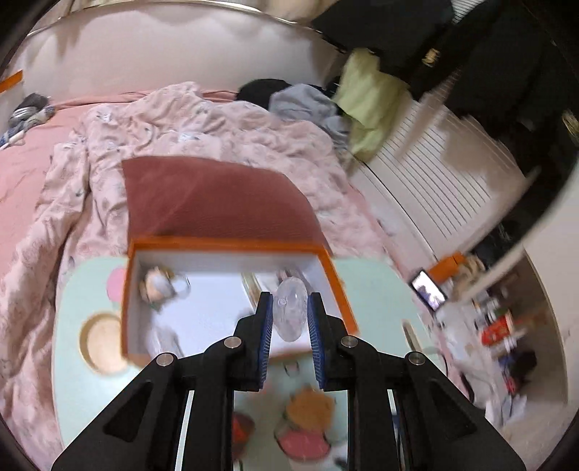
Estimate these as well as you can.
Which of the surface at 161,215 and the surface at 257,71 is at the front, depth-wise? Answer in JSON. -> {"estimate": "surface at 161,215"}
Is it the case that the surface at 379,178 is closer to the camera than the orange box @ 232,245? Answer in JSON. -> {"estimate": false}
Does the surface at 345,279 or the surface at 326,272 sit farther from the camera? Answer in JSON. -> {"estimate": "surface at 345,279"}
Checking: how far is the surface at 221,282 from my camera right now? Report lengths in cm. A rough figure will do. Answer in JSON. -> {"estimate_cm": 28}
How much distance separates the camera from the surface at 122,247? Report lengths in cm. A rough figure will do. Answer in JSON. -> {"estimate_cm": 31}
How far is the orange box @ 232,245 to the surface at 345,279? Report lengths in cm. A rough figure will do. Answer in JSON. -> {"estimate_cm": 21}
